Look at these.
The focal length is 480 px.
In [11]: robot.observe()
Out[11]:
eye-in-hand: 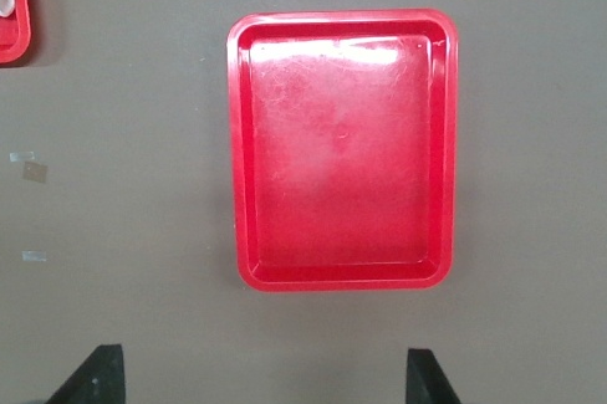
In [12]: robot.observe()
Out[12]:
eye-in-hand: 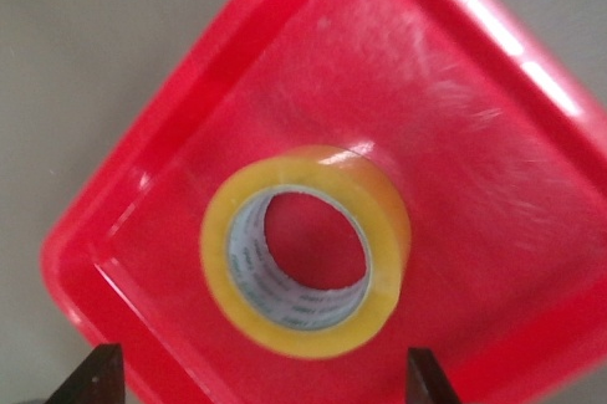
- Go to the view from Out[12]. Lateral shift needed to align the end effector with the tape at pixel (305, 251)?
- right: 1.4 cm
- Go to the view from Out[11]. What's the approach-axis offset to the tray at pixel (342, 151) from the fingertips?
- approximately 43.8 cm
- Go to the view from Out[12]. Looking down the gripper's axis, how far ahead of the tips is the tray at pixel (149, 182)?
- approximately 17.2 cm
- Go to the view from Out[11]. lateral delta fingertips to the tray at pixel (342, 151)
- right: 6.5 cm
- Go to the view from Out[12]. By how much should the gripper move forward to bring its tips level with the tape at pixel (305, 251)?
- approximately 14.4 cm
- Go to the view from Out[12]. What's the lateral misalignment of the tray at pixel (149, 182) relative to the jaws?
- left: 9.2 cm
